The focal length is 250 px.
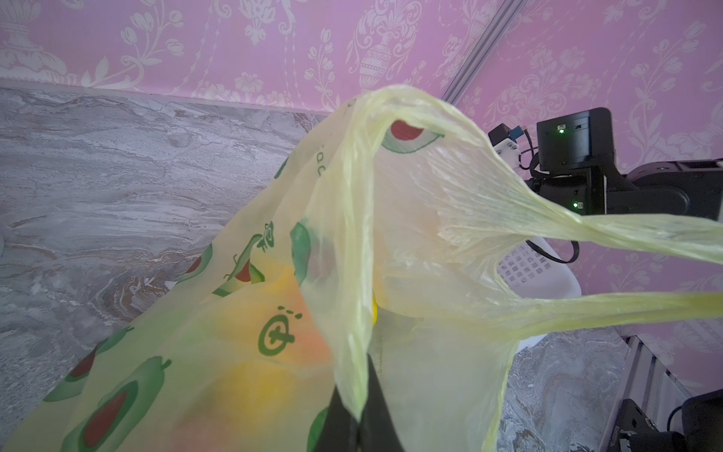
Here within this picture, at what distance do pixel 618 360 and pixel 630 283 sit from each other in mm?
178

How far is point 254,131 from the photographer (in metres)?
0.454

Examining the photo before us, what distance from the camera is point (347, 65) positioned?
0.566 m

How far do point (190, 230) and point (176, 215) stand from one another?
2.7cm

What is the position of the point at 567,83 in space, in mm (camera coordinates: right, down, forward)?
(494, -306, 599)

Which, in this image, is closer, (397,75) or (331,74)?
(331,74)

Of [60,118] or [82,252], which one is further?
[60,118]

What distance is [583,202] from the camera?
0.295 m

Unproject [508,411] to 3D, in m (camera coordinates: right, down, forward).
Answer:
(0.195, 0.231, 0.330)

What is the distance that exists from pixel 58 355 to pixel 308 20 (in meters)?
0.533

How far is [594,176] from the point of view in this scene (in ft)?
0.961

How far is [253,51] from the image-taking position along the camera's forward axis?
456 mm

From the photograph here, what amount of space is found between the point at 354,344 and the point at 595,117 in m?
0.359

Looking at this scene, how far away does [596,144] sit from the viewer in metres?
0.282

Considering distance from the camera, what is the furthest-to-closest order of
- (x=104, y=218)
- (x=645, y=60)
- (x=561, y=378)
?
(x=645, y=60) > (x=561, y=378) > (x=104, y=218)

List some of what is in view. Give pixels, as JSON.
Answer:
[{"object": "plastic bag", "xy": [430, 219]}]

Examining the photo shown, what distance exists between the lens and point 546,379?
15.34 inches

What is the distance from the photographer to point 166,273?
0.266 metres
